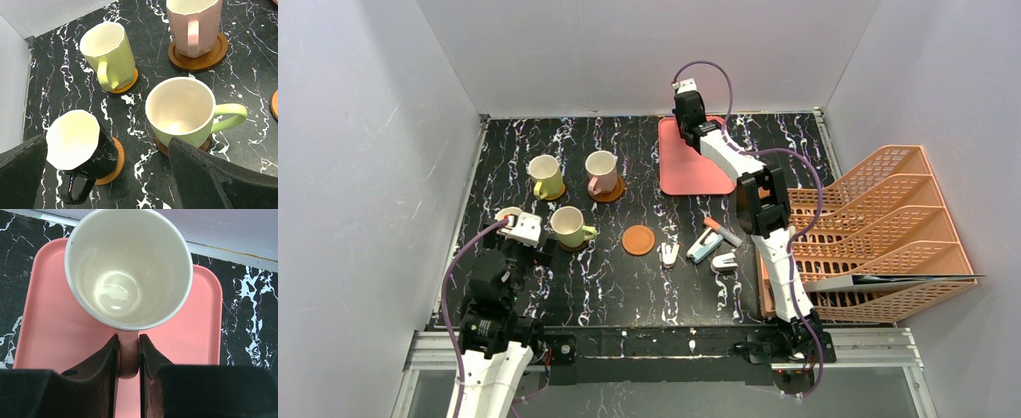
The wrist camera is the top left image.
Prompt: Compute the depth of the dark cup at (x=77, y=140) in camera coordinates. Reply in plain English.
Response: 271 mm from the camera.

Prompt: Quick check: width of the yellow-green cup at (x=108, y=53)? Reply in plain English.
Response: I'd say 77 mm.

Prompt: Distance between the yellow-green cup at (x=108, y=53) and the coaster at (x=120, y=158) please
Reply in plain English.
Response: ~175 mm

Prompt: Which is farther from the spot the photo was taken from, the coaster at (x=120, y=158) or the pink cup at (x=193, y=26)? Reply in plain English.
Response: That's the coaster.

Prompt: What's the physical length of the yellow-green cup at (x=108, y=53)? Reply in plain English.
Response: Looks like 134 mm.

